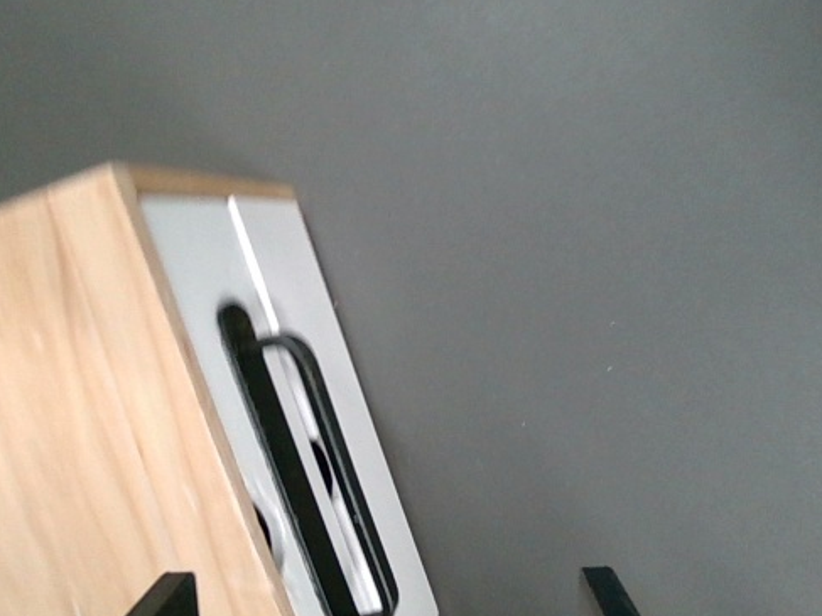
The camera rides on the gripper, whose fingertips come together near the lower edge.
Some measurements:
(1) distance gripper fingertips→the handle near 340,448? (in mm)
Solution: 167
